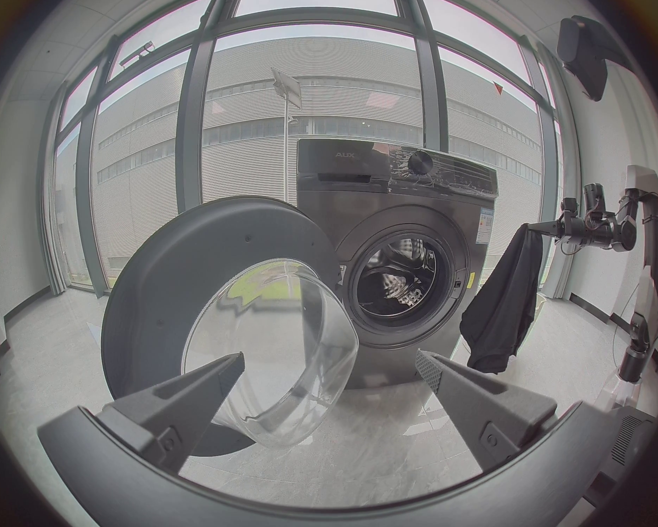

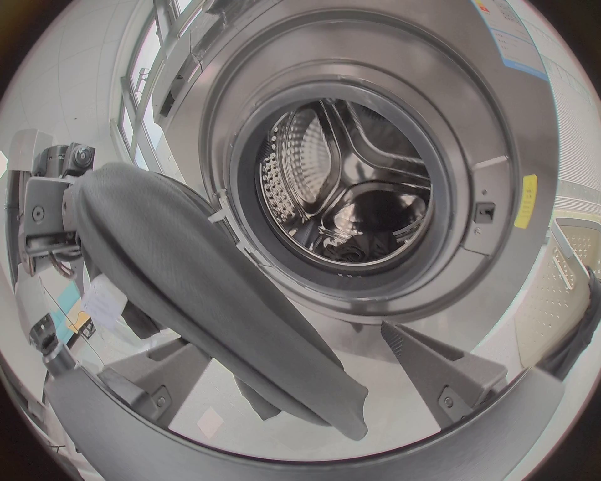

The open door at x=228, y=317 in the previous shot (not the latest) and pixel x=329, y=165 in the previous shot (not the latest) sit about 36 centimetres from each other.
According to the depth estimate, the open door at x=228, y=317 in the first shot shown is 20 centimetres from the camera.
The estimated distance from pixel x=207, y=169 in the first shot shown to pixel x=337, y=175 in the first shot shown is 103 centimetres.
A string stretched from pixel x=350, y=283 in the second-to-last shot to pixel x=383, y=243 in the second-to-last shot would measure 14 centimetres.
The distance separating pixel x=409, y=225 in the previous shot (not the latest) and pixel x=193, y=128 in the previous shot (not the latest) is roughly 128 centimetres.
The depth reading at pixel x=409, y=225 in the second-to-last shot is 45 centimetres.
